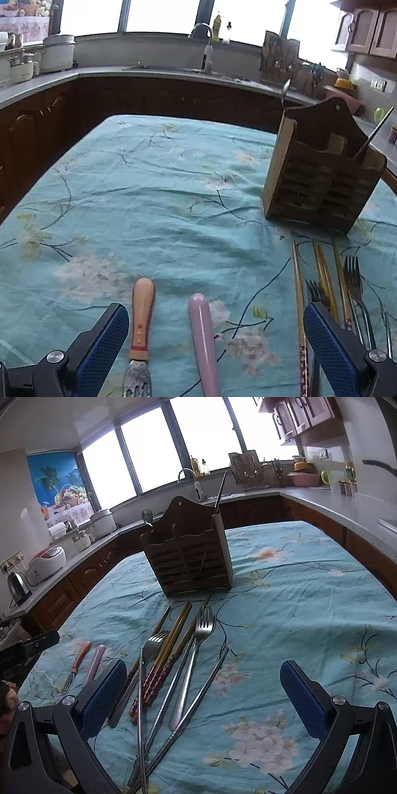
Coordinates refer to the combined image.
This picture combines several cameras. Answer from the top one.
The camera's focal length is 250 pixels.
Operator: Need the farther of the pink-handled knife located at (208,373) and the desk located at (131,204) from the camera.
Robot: the desk
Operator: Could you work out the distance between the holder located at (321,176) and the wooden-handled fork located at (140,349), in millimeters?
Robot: 283 mm
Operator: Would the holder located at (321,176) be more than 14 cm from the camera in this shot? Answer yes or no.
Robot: yes
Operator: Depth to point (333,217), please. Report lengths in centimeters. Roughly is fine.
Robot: 32 cm
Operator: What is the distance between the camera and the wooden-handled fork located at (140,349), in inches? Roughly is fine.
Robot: 6 in
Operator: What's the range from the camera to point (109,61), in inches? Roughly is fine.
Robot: 69 in
